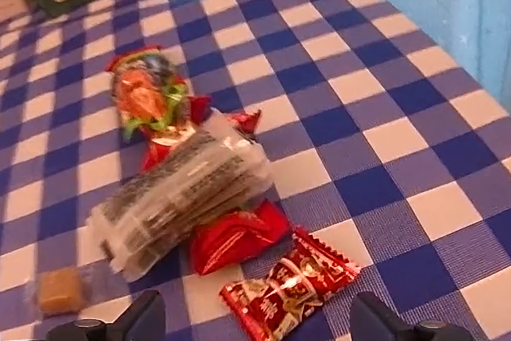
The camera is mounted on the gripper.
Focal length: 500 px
Q: If the robot picked up the red packet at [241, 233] and carried it over to the crinkled red wrapper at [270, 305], would it move up or down in the image?
A: Down
Q: Is the width of the red packet larger than 0.049 meters?
A: No
